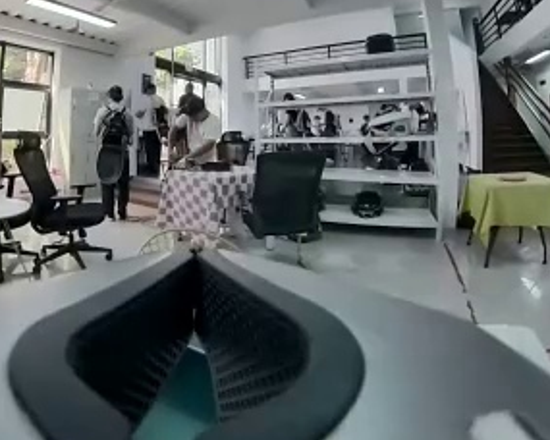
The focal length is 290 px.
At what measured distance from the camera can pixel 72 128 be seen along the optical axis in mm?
3559

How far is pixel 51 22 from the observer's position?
9.524 feet

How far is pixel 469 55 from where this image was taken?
4514mm

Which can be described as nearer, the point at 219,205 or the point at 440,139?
the point at 219,205

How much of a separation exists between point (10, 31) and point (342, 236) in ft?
17.514

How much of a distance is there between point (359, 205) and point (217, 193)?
1839 mm

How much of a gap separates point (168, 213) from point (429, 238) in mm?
2651

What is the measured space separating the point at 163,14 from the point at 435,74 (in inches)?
142.21

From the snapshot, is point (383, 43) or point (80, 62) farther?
point (80, 62)

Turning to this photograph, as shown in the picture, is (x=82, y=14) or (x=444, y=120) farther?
(x=444, y=120)

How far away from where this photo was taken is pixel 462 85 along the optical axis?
4774 mm

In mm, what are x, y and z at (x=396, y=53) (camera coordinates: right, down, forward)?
(1348, -1602, 2697)

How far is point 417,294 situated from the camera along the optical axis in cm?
220.2

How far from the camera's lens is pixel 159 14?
9.992ft

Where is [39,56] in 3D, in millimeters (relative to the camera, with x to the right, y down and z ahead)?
(-3727, -2363, 3169)

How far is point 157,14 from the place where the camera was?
3.013 m

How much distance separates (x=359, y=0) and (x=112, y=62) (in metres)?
4.295

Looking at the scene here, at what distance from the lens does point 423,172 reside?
352.5cm

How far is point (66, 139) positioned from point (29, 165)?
231.8cm

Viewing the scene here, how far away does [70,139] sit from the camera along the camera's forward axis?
3.578 meters

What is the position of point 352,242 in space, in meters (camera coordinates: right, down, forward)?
(0.787, 0.242, 3.184)
